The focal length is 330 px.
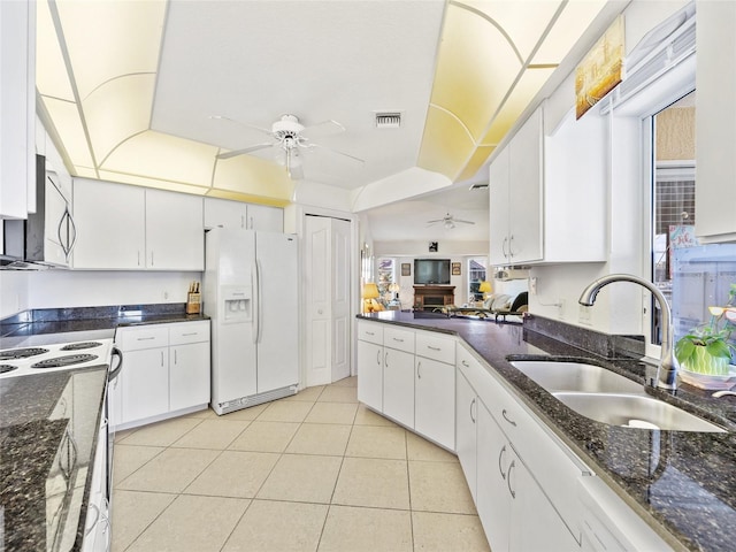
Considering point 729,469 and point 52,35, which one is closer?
point 729,469

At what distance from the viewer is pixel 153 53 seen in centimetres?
173

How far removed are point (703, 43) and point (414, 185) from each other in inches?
109

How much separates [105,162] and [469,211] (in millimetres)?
5675

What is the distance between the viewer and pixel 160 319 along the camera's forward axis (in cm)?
310

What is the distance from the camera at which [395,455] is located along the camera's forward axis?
2.38 metres

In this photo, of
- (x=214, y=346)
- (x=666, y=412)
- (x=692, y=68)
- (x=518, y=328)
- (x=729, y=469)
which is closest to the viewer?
(x=729, y=469)

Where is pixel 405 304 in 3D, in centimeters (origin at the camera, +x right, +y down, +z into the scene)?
(118, 89, 1033)

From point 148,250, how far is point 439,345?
282cm

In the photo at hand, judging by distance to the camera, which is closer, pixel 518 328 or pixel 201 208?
pixel 518 328

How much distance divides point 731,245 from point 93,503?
212 centimetres

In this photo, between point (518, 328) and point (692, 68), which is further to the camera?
point (518, 328)

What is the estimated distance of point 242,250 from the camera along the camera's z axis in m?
3.21

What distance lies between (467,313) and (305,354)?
1.92 metres

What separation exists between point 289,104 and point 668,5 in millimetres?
1940

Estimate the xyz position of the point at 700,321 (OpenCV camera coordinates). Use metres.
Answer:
(1.38, 0.19, 1.35)

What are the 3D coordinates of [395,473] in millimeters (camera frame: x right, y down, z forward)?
(179, 1310, 2172)

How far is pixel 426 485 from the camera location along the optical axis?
6.72 ft

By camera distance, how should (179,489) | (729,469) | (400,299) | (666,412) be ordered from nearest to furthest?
(729,469) → (666,412) → (179,489) → (400,299)

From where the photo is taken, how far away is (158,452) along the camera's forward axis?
243cm

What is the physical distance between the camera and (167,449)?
8.12 ft

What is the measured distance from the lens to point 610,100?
153cm

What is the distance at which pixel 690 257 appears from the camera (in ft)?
4.59
